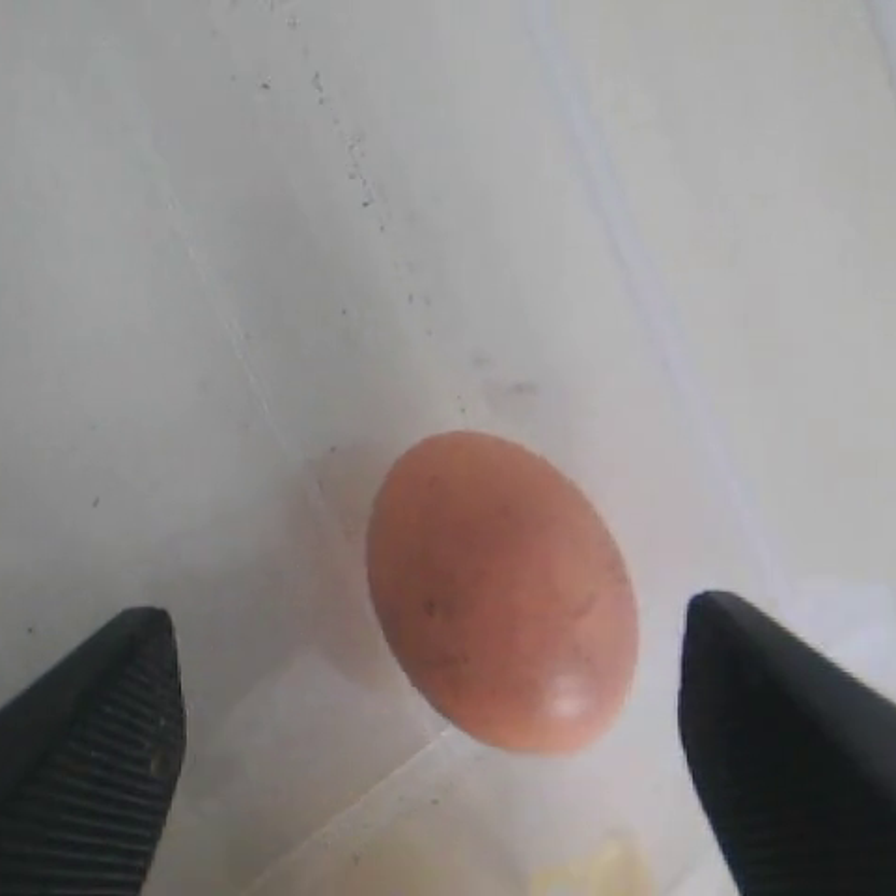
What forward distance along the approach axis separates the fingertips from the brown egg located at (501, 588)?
28 mm
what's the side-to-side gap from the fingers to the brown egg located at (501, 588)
12 mm right
